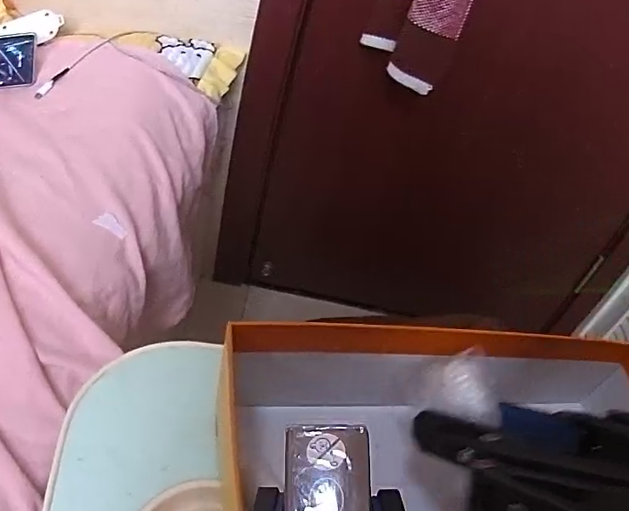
How far does point x=553, y=242 lie from the point of view of this shot, in centimetres?
It's roughly 94.1 cm from the lens.

Can you tell how far point x=358, y=253 is from the camera, in centimetres?
100.8 cm or so.

So which is further, point x=357, y=311 or point x=274, y=76?
That would be point x=357, y=311.

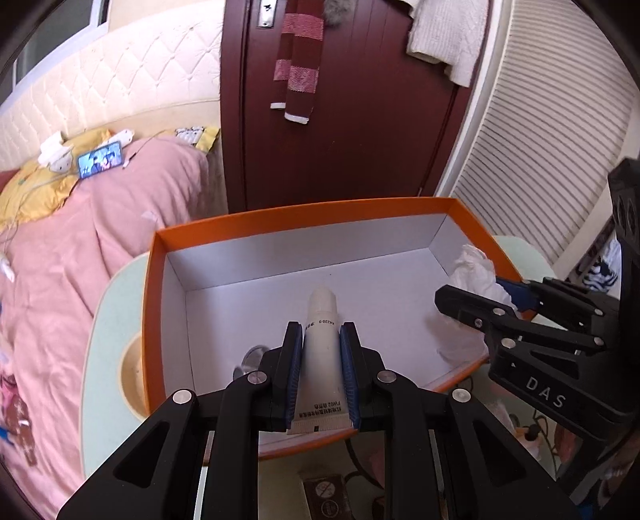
How far does point x=236, y=210 lie from the point of view of this shot, in centimetres?
It's roughly 85.8 cm from the lens.

Can you tell how far point x=232, y=290 is from the camera, in centimetres?
18.1 cm or so.

So which is further, point x=433, y=126 or point x=425, y=377?
That would be point x=433, y=126.

